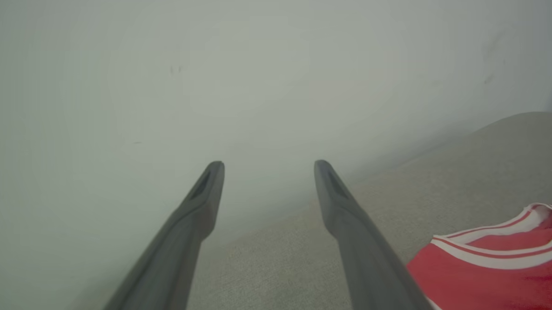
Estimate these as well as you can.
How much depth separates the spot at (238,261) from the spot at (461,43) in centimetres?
around 14.3 cm
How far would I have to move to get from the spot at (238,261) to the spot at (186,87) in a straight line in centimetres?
around 27.7 cm
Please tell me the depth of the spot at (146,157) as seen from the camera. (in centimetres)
around 40.1 cm
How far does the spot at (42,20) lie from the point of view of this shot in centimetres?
around 27.2 cm
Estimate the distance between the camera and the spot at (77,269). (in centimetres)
around 46.2 cm
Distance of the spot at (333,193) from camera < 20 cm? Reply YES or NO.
YES
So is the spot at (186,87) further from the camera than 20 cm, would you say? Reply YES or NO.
YES
